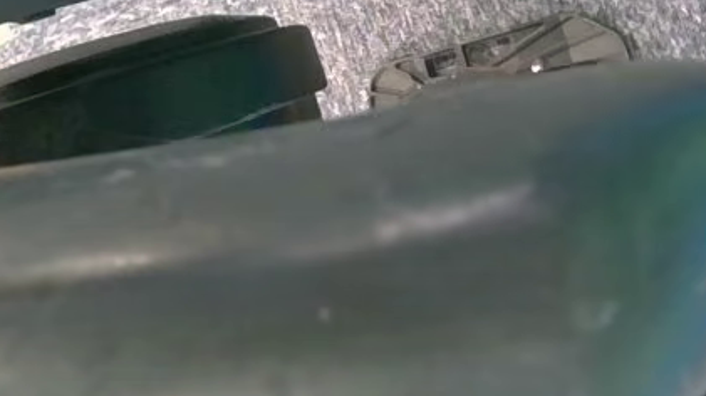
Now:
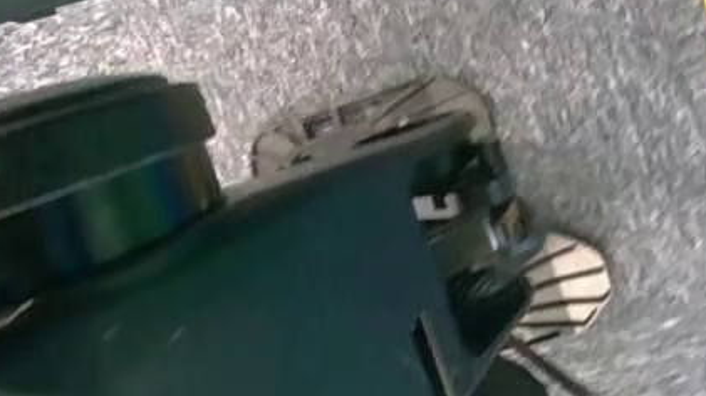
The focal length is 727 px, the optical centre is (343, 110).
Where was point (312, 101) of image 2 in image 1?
[436, 37]
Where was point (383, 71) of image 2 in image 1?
[514, 7]
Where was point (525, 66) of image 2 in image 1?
[676, 5]
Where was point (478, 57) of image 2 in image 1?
out of view
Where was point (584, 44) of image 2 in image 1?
out of view
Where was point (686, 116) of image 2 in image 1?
out of view
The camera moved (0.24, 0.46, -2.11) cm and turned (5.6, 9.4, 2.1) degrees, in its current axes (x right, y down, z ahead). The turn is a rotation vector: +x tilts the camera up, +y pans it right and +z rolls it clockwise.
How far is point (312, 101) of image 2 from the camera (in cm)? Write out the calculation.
In image 1: (436, 37)
Lens distortion: small
Without the rotation = (436, 37) rotated by (-5.6, -9.4, -2.1) degrees = (315, 108)
Disparity in y = 108 - 101 = 7 px, too small to triangulate
Depth by eye ≈ 52.6 cm
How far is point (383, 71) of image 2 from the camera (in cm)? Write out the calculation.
In image 1: (514, 7)
Lens distortion: small
Without the rotation = (514, 7) rotated by (-5.6, -9.4, -2.1) degrees = (388, 77)
Disparity in y = 77 - 71 = 6 px, too small to triangulate
Depth by eye ≈ 50.9 cm
